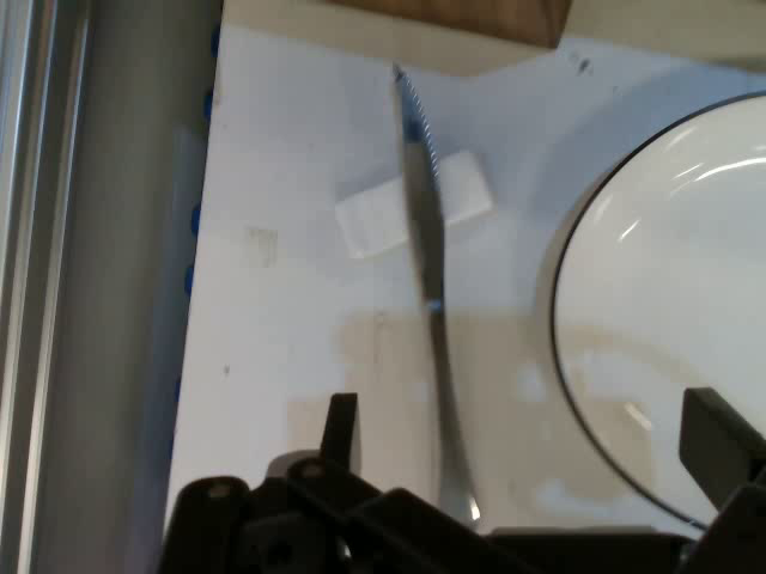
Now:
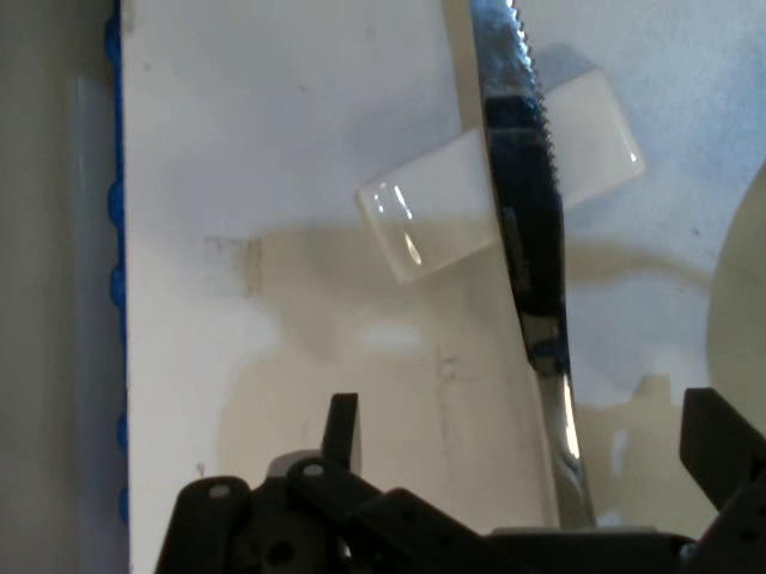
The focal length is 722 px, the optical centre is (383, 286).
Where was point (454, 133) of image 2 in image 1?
[390, 176]
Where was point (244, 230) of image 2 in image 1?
[269, 224]
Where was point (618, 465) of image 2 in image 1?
[473, 385]
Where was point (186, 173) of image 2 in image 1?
[240, 188]
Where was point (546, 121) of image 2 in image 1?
[438, 174]
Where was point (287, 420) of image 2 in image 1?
[282, 343]
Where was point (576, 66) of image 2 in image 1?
[465, 145]
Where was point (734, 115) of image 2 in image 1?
[549, 181]
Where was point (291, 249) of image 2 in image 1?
[295, 238]
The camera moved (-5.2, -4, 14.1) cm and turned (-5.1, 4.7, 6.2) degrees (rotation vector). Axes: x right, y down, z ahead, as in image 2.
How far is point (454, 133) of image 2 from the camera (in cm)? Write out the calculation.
Same point in image 1: (390, 176)
Lens distortion: small
Without the rotation = (390, 176) rotated by (5.1, -4.7, -6.2) degrees = (315, 112)
Shift in x = 315 − 454 = -139 px
Pixels from centre = 315 − 383 = -68 px
Depth = (focal length × move right − pixels from centre × move ahead) ÷ shift = (722 × (-5.2) − (-68) × 14.1) ÷ (-139) = (-3754.4 − (-958.8)) ÷ (-139) = -2795.6 ÷ (-139) = 20.1 cm
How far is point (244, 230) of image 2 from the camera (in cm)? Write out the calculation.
Same point in image 1: (269, 224)
Lens distortion: small
Without the rotation = (269, 224) rotated by (5.1, -4.7, -6.2) degrees = (196, 173)
Shift in y = 173 − 230 = -57 px
Pixels from centre = 173 − 286 = -113 px
Depth = (focal length × move down − pixels from centre × move ahead) ÷ shift = (722 × (-4) − (-113) × 14.1) ÷ (-57) = (-2888 − (-1593.3)) ÷ (-57) = -1294.7 ÷ (-57) = 22.7 cm
